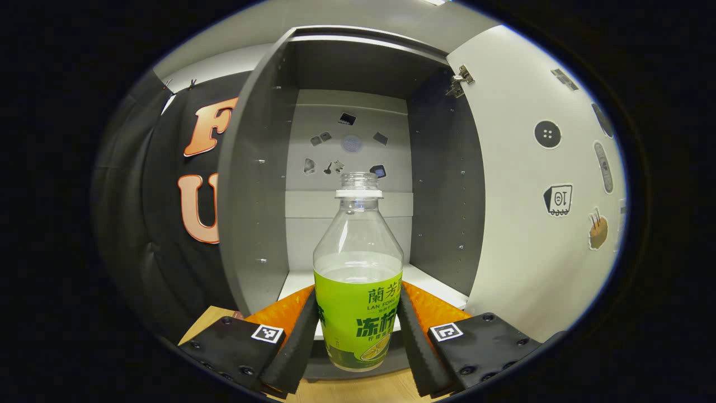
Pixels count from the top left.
[INFO] the bottle at (358, 280) ↔ the spot at pixel (319, 97) distance: 57.0cm
[INFO] camera range to the spot at pixel (254, 228): 21.9cm
[INFO] the spot at pixel (436, 275) distance from viewpoint: 36.3cm
[INFO] the spot at pixel (441, 263) z-depth: 35.2cm
[INFO] the bottle at (358, 280) camera depth: 9.2cm
[INFO] the cabinet at (263, 184) z distance from camera: 26.1cm
